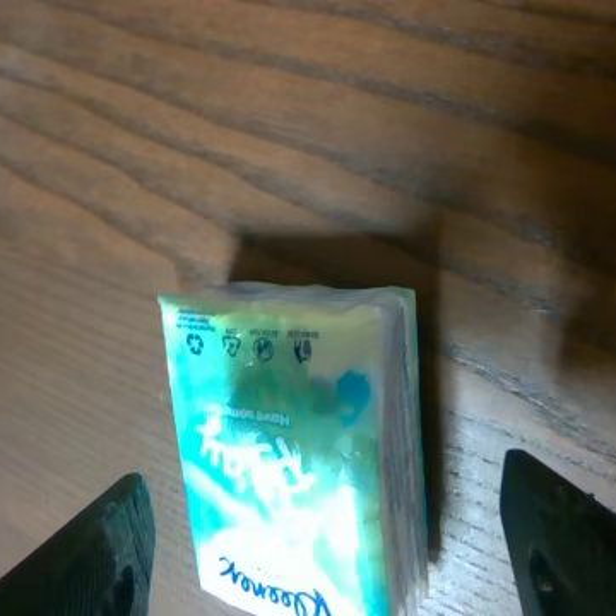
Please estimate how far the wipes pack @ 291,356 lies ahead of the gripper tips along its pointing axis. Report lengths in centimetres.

1.7

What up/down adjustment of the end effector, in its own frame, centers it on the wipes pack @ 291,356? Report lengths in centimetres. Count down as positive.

-2.0

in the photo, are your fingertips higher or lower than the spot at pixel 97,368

lower

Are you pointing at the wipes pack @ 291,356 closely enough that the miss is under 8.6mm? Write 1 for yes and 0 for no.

0

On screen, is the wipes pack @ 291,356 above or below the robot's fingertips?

above

